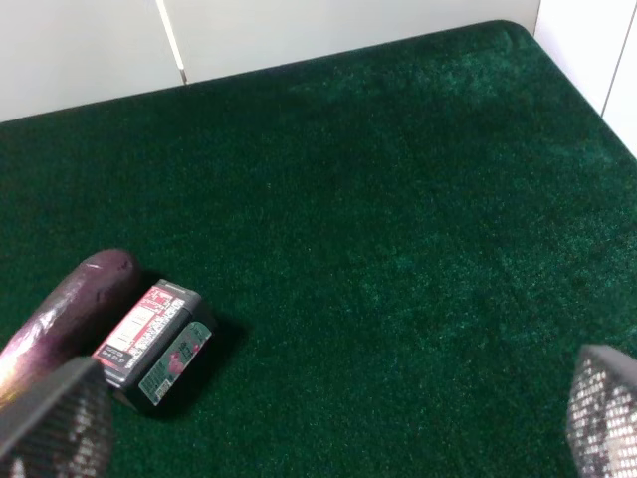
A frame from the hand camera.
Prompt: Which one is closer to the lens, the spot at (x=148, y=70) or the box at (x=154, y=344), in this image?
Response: box at (x=154, y=344)

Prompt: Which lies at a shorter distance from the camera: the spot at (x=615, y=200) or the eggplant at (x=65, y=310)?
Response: eggplant at (x=65, y=310)

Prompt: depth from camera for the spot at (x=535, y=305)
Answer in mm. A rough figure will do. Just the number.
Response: 441

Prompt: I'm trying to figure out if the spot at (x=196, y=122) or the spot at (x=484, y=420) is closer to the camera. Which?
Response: spot at (x=484, y=420)

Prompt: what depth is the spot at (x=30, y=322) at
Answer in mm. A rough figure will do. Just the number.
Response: 425

